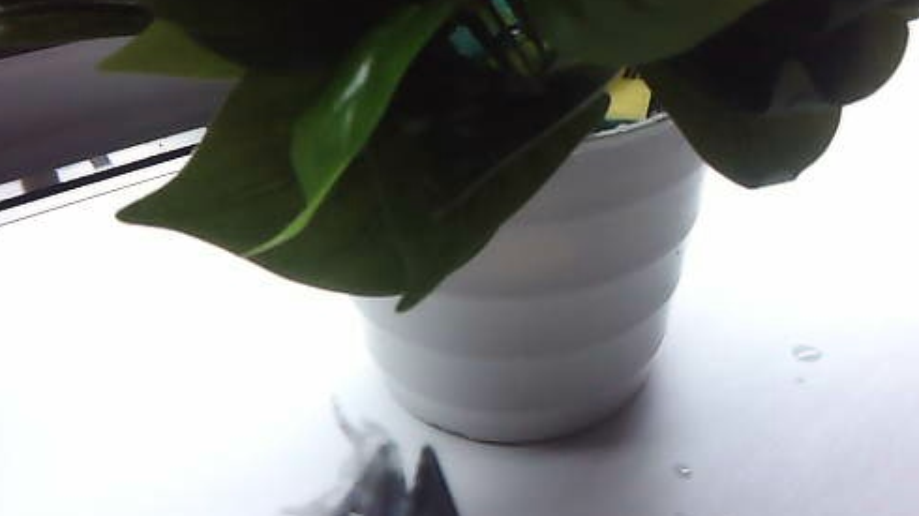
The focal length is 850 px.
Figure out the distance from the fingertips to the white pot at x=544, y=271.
About 165 mm from the white pot at x=544, y=271.
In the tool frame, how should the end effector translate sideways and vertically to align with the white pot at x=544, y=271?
Shift 26 mm to the right and 81 mm down.
